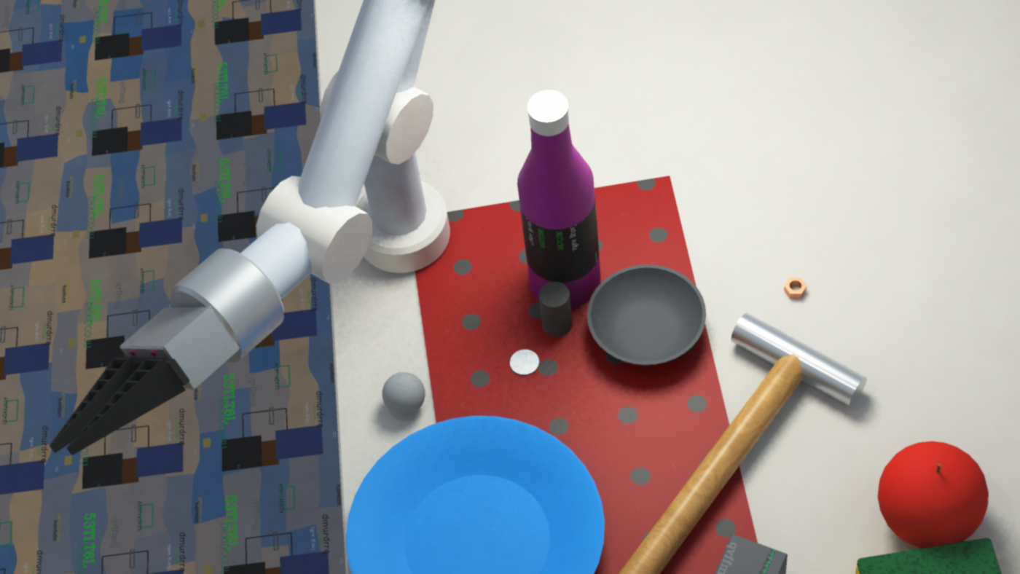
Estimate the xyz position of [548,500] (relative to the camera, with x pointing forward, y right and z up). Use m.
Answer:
(1.493, 0.030, -0.166)

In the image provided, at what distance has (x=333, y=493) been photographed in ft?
8.257

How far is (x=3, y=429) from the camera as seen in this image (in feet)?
8.569

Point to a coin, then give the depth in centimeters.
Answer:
(524,362), 157.0 centimeters

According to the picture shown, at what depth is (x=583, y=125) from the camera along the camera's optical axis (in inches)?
67.15

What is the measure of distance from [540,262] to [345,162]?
0.195m

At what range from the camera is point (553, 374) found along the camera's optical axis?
5.131 feet

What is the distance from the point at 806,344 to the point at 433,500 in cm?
32.2

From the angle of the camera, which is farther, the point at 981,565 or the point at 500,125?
the point at 500,125

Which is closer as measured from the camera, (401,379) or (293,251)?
(293,251)

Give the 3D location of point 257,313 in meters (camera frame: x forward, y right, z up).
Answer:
(1.408, -0.185, -0.019)

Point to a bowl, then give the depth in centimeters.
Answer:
(646, 315), 158.3 centimeters

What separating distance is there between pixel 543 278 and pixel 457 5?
0.352 metres

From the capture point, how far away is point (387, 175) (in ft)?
5.057

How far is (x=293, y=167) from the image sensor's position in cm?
282.2

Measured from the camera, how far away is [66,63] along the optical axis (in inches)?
116.97

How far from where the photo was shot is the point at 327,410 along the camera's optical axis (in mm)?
2587

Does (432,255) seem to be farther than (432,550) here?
Yes

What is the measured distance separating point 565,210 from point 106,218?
145.8cm
